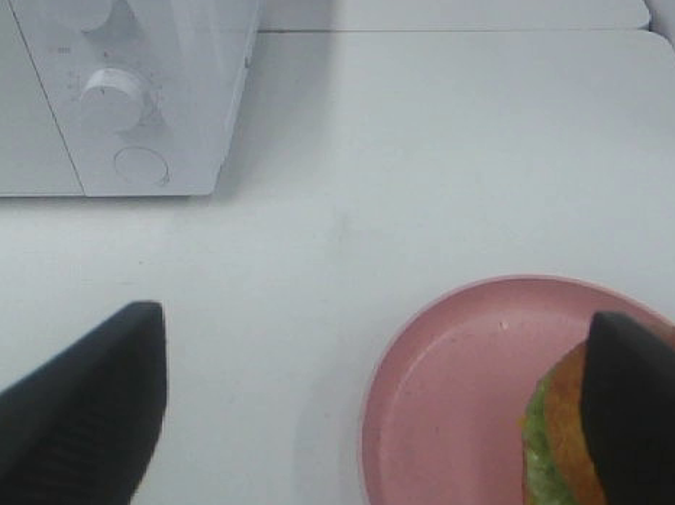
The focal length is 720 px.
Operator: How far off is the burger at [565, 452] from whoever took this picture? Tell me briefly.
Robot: Depth: 30.4 cm.
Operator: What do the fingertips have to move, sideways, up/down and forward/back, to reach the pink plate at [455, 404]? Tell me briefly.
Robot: Shift 4.6 cm to the right, 20.0 cm down and 23.5 cm forward.
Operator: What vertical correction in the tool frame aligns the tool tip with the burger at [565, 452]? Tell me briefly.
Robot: Approximately 14.7 cm down.
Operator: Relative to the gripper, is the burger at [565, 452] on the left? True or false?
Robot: false
